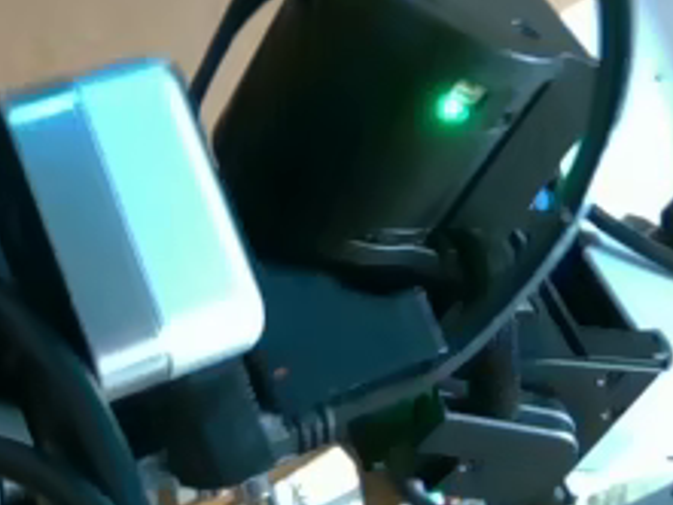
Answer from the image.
- Estimate the depth separation of point (430, 199) relative to point (239, 296).
(A) 7.8cm (B) 3.7cm
- A
